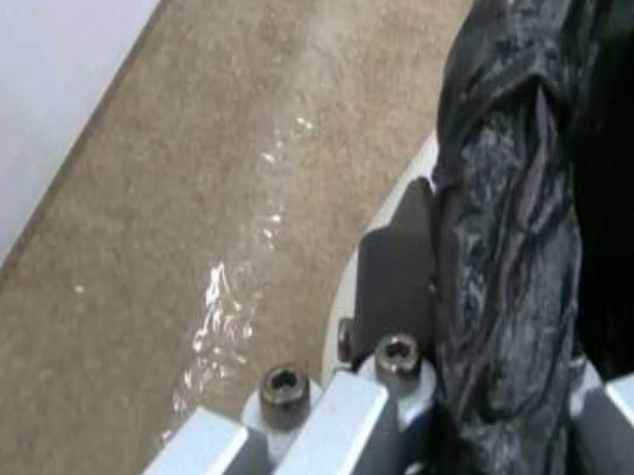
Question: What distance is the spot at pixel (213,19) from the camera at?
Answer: 60.6 cm

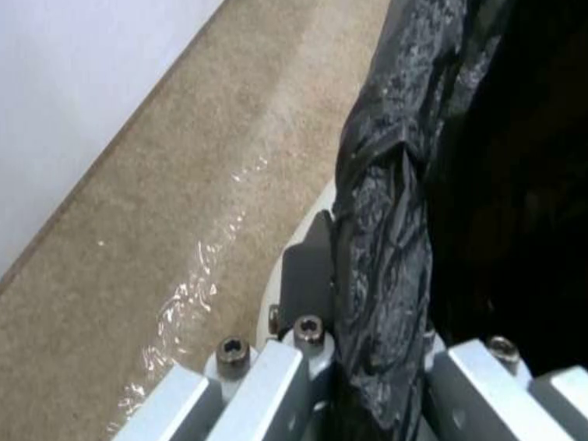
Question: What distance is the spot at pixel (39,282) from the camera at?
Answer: 37.9 cm

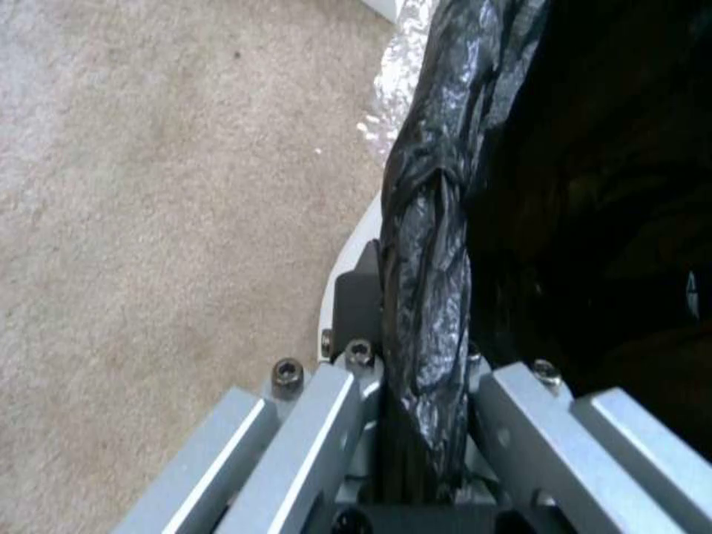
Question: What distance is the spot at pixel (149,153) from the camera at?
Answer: 31.8 cm

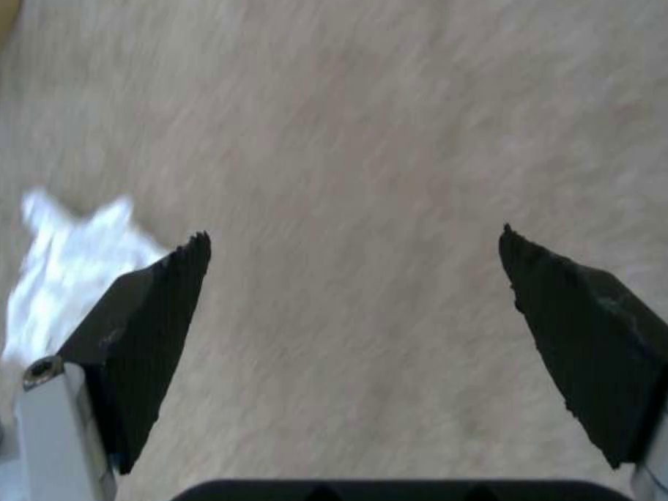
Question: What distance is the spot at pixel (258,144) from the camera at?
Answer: 23.2 cm

